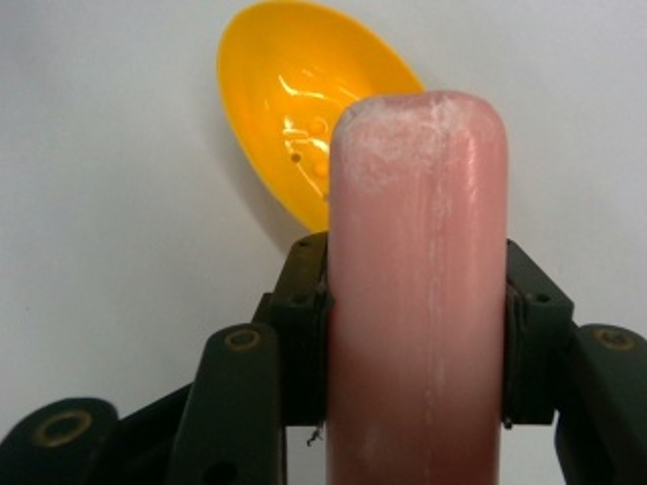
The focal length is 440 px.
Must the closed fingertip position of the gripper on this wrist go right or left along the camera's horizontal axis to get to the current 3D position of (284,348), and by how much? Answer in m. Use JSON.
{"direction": "left", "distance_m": 0.026}

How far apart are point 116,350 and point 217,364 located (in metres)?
0.171

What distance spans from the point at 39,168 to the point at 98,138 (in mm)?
32

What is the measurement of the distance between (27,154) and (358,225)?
0.230 metres

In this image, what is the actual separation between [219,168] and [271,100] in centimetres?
5.2

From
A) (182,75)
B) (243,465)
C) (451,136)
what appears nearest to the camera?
(243,465)

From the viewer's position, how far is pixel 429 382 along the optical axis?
2.81 inches

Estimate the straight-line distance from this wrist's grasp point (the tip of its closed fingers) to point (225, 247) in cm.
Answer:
12.8

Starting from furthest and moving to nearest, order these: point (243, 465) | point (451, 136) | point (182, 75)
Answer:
1. point (182, 75)
2. point (451, 136)
3. point (243, 465)

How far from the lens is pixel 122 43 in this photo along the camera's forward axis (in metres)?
0.247

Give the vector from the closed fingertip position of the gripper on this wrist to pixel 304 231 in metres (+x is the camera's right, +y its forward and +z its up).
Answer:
(-0.028, 0.108, 0.012)

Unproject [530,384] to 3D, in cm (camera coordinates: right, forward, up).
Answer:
(3.6, 7.4, -2.5)

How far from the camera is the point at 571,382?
67mm

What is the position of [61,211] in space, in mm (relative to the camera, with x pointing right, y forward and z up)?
(-129, 230, 16)

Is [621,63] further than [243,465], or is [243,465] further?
[621,63]

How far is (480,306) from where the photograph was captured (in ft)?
0.235

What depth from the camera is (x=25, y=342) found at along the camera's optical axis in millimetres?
218

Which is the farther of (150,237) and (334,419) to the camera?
(150,237)

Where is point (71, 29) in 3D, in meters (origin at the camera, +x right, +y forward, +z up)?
(-0.136, 0.250, 0.116)

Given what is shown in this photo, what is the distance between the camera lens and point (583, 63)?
22.6 cm

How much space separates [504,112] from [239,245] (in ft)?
0.501

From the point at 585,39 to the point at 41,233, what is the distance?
30.2 cm

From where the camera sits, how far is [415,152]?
69 mm

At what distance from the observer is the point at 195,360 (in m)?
0.210

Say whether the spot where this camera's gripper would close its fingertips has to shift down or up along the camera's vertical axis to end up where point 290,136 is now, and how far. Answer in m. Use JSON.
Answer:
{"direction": "up", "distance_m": 0.054}

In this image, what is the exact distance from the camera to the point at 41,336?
0.218 metres

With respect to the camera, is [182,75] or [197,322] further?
[182,75]
